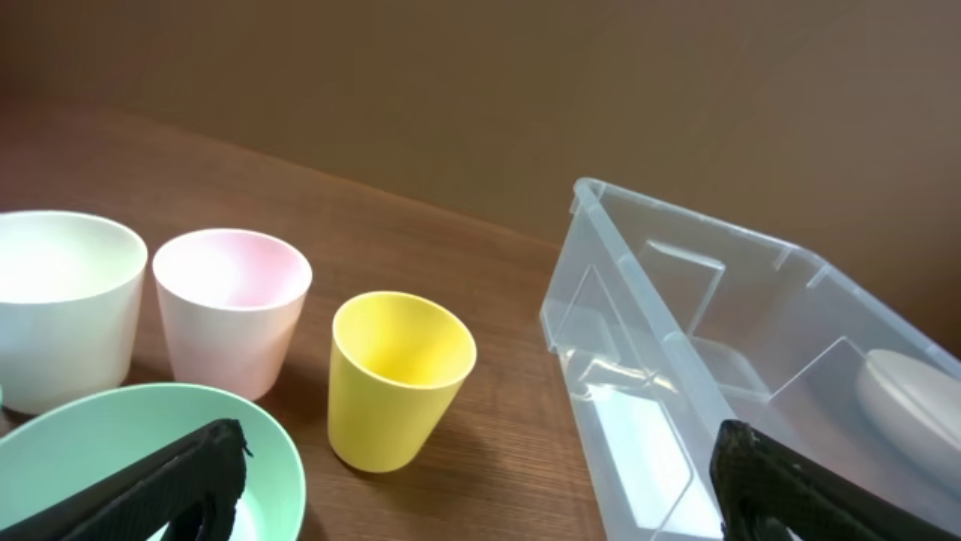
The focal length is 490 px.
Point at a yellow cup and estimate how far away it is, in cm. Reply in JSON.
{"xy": [401, 347], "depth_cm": 30.1}
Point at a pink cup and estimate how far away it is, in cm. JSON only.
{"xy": [231, 272], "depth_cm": 29.3}
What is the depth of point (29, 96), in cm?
51.5
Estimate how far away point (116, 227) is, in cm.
25.2
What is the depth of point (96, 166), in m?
0.448
